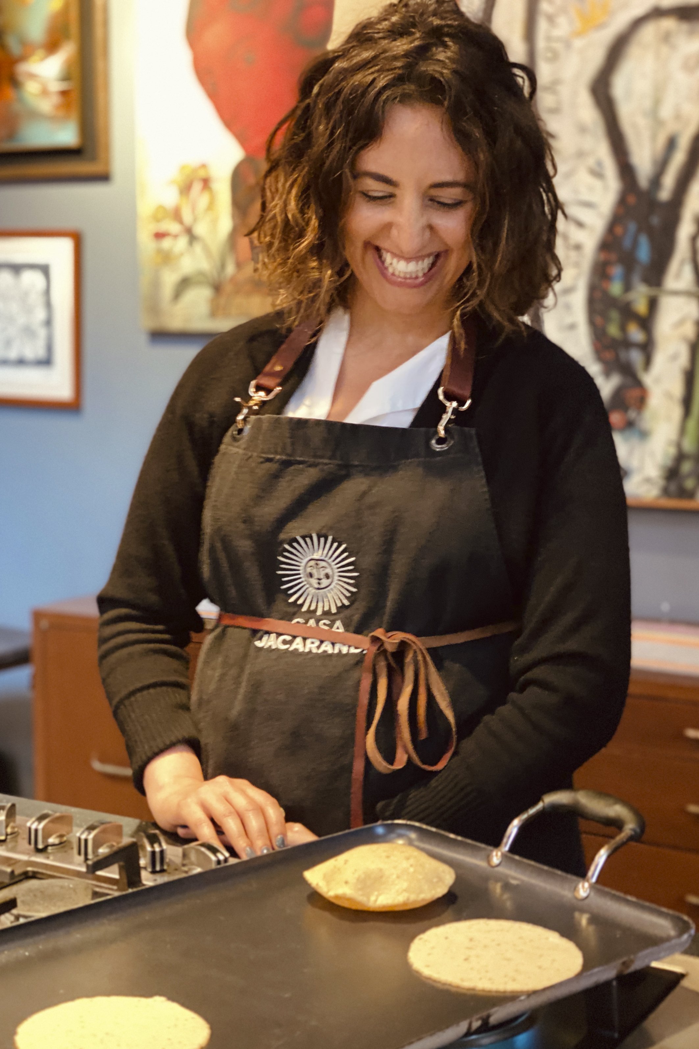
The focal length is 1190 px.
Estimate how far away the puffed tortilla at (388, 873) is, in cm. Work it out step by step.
Opposite edges: (303, 876), (455, 876)
Physical span ≈ 12.8 cm
Span in the image = 455 − 303 = 152 px
Depth = focal length × physical span ÷ span in the image = 1190 × 12.8 ÷ 152 = 100.2 cm
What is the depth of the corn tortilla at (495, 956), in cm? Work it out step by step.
Opposite edges: (407, 956), (583, 956)
Physical span ≈ 13.3 cm
Span in the image = 583 − 407 = 176 px
Depth = focal length × physical span ÷ span in the image = 1190 × 13.3 ÷ 176 = 89.9 cm
